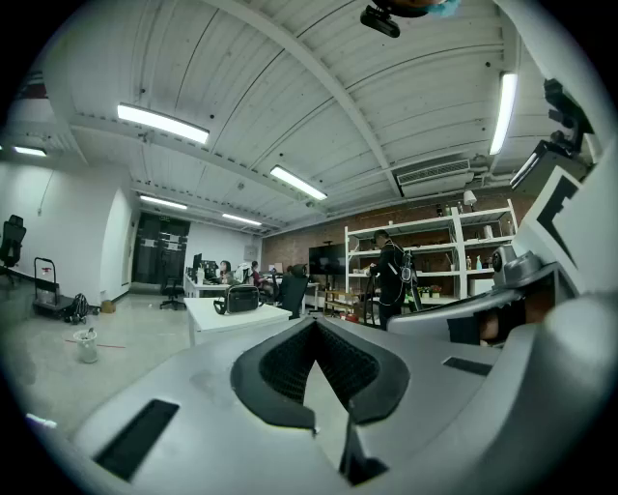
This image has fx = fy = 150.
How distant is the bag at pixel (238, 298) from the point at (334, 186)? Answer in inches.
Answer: Straight line: 110.3 in.
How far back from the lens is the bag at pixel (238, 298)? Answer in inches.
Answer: The camera is 34.6 in from the bag at pixel (238, 298).
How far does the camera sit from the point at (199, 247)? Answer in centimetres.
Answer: 412.2 cm.
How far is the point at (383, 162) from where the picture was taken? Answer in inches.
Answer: 75.6 in or so.
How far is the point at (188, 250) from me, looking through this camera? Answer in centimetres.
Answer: I'd estimate 385.5 cm.
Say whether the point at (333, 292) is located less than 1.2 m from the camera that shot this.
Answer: no
